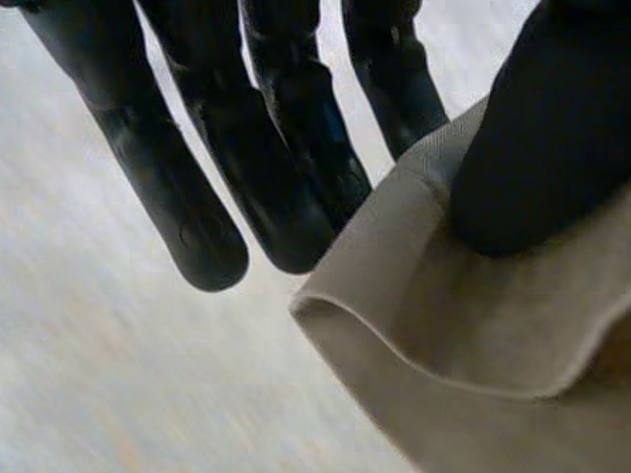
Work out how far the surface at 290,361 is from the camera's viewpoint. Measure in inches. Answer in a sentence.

It's about 27.1 inches away.

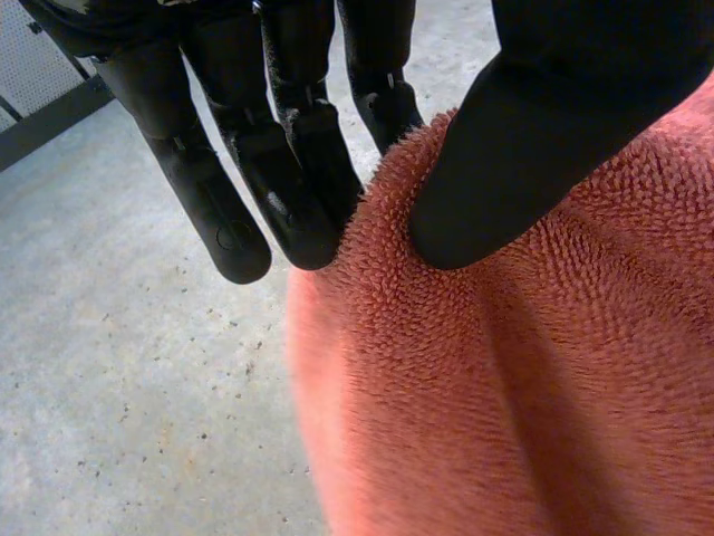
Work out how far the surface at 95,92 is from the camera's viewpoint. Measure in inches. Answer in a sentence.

It's about 48.6 inches away.

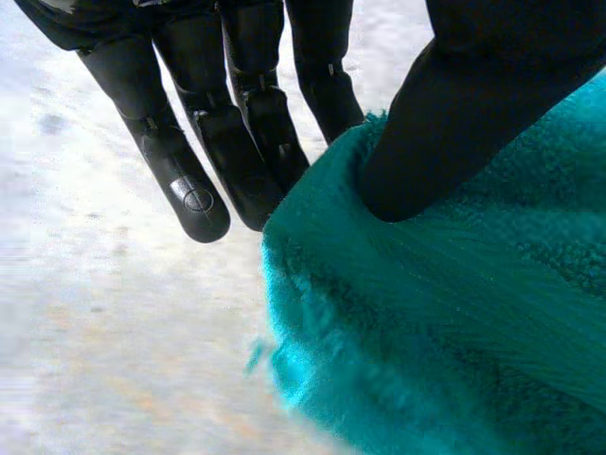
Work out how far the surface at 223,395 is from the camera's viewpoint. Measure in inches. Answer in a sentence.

It's about 22.6 inches away.

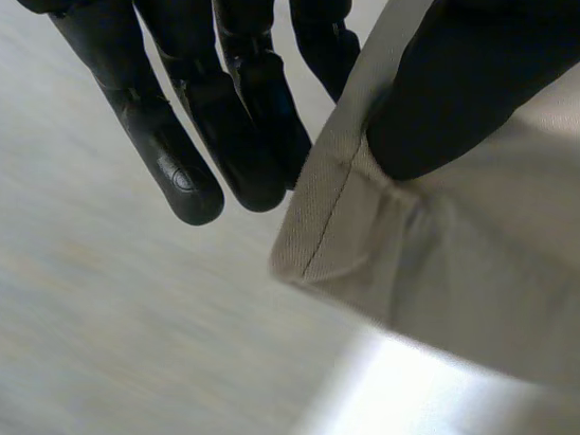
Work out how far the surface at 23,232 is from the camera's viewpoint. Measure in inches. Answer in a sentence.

It's about 21.4 inches away.

